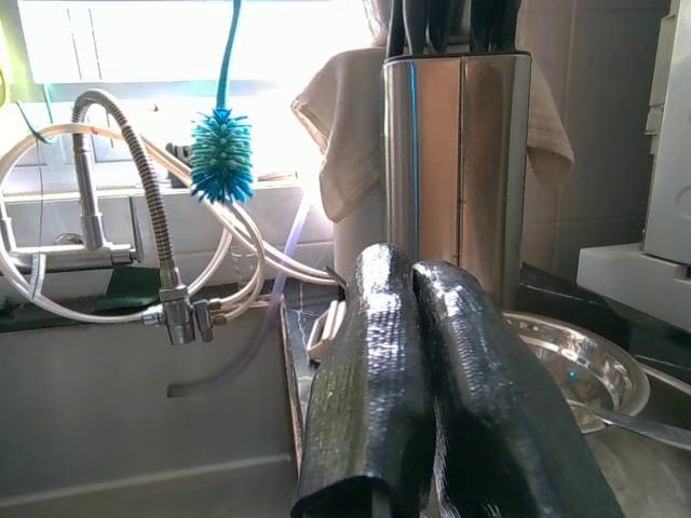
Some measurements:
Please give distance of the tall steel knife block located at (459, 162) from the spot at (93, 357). approximately 18.4 in
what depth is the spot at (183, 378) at approximately 20.8 in
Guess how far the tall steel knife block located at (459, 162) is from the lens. approximately 12.7 in
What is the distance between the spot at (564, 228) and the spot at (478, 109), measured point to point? approximately 15.7 in
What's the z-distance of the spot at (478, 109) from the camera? approximately 12.4 in
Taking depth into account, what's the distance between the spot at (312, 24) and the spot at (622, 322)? approximately 19.5 in
